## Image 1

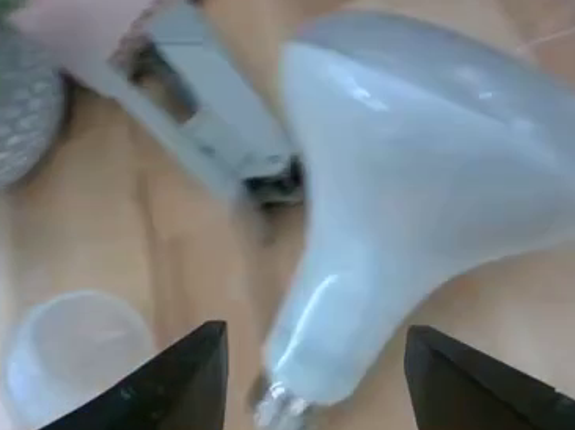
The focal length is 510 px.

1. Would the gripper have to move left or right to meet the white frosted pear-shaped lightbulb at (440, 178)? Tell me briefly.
Right for the white frosted pear-shaped lightbulb at (440, 178).
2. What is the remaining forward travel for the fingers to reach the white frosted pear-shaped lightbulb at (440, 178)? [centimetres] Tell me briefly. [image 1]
1.4cm from the fingertips.
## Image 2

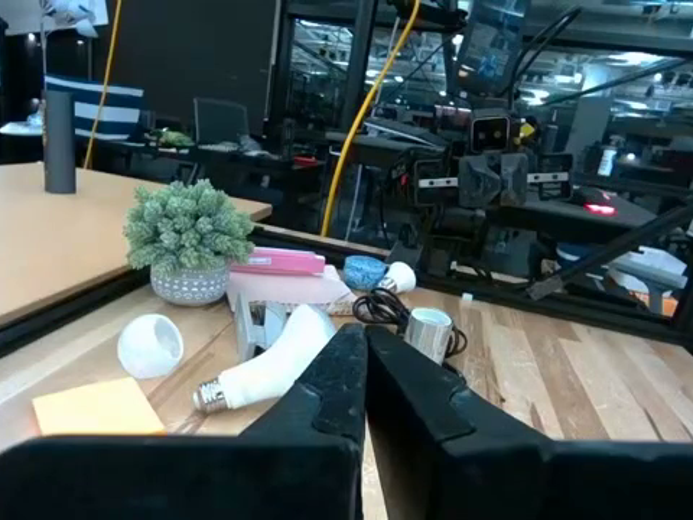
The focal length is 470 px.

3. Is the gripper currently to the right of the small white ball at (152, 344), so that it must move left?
yes
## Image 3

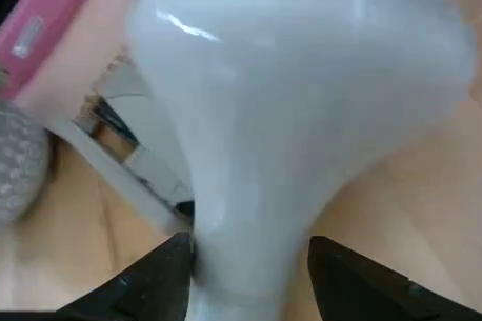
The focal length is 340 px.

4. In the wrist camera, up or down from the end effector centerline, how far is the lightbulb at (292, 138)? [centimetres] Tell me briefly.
4.0cm up in the wrist view.
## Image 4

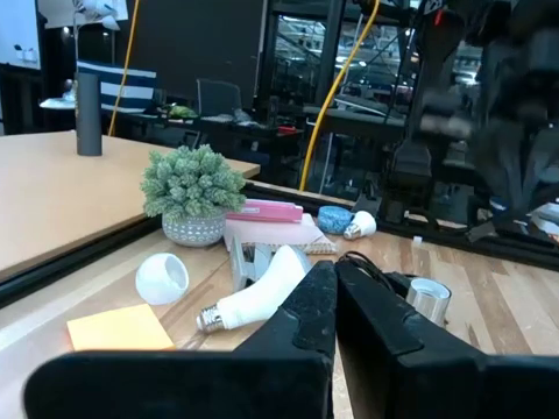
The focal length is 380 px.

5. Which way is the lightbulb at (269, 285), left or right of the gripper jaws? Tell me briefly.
The lightbulb at (269, 285)? left.
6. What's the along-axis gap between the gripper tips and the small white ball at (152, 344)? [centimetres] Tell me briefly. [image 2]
About 26.3cm, forward only.
